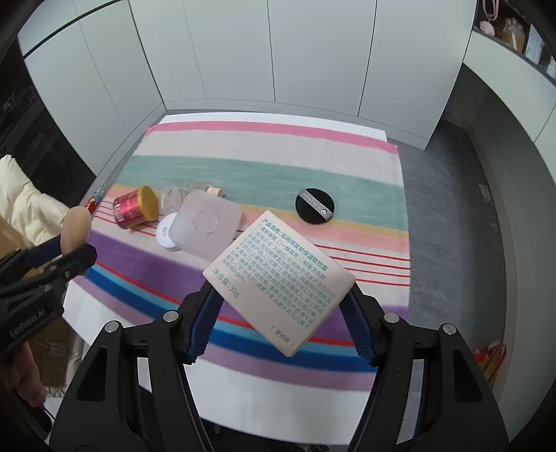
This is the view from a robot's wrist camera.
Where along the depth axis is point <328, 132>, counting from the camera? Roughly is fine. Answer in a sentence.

It's 40cm away.

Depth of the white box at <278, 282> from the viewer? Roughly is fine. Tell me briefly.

9cm from the camera.

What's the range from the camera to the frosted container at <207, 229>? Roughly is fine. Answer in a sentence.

The camera is 27cm from the frosted container at <207, 229>.

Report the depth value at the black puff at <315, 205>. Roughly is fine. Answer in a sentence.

The camera is 30cm from the black puff at <315, 205>.

